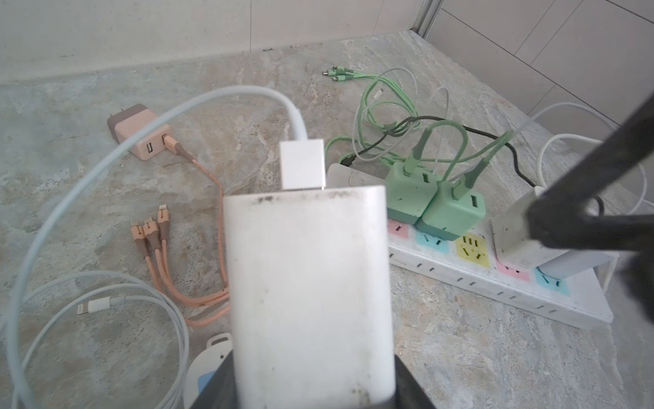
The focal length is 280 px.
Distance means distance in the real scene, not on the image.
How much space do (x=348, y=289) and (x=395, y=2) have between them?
2.327 feet

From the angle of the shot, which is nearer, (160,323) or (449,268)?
(160,323)

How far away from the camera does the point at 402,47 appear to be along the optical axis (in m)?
0.60

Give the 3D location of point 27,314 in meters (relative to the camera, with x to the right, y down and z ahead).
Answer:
(-0.214, 0.073, 0.183)

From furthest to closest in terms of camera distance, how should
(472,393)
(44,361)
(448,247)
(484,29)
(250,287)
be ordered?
(484,29) → (448,247) → (472,393) → (44,361) → (250,287)

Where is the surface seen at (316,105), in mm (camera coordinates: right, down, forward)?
(-17, -136, 408)

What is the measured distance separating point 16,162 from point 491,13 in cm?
81.2

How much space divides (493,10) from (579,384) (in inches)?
25.35

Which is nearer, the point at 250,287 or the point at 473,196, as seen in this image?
the point at 250,287

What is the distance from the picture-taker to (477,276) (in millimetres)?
271

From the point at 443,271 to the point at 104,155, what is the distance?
0.36 metres

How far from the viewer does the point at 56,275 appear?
20.1 centimetres

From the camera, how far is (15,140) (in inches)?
9.98

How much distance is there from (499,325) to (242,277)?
29.8 cm

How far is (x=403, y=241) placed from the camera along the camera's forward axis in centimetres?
26.8

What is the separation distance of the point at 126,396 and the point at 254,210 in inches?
7.60

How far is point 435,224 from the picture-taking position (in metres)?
0.26

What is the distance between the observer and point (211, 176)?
0.29 meters

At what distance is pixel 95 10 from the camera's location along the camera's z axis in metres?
0.32

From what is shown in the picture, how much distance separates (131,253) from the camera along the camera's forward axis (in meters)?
0.23

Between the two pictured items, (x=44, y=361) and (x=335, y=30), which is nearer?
(x=44, y=361)

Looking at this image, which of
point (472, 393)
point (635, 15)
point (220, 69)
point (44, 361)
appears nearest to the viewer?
point (44, 361)

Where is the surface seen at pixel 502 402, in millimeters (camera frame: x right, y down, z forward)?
(147, 155, 241)
